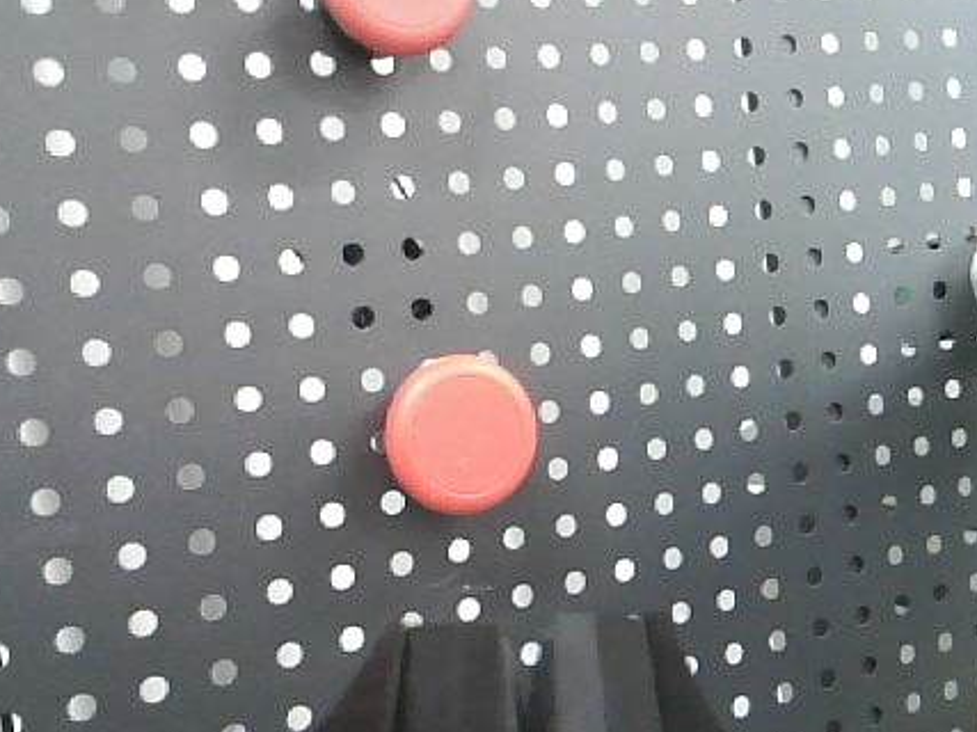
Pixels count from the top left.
Q: How far does the black perforated metal pegboard at [779, 115] lie from the point of view of this shot? Answer in centimeters. A rough figure will do.
A: 34
Q: How far does the round red plastic button at [461, 431] lie from the point of view of this shot? Answer in centimeters. A rough figure will do.
A: 27
Q: gripper aperture needed for the round red plastic button at [461, 431]? Answer in centimeters. A rough figure will do.
A: 4
